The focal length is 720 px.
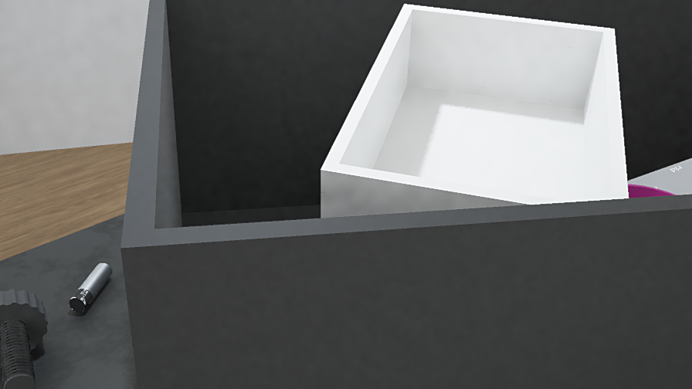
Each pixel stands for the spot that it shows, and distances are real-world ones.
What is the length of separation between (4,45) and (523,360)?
8.991ft

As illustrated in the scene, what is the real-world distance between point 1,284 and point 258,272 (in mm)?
404

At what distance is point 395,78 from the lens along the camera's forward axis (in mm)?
521

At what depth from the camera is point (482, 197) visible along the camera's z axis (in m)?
0.36

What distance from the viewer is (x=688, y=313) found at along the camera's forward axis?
0.35 m

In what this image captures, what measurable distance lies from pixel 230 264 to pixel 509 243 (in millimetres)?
119

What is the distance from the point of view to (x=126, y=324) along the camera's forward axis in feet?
1.85

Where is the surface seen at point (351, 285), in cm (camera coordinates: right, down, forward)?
(0.2, 3.8, 30.2)

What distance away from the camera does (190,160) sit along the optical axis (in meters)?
0.68

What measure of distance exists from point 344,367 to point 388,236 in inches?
2.79

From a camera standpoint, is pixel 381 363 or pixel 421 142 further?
pixel 421 142

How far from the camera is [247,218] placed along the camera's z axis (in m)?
0.71

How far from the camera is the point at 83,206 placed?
2.53 meters

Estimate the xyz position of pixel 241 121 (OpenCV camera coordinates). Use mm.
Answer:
(-98, -69, 674)

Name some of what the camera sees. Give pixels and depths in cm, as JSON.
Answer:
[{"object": "bolt", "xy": [17, 336], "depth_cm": 50.0}, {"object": "bin", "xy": [480, 118], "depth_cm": 54.3}, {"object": "battery", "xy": [90, 287], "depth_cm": 58.3}]

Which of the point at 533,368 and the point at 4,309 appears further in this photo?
the point at 4,309

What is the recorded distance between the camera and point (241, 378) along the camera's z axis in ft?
1.03

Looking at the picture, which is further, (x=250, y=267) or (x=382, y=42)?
(x=382, y=42)
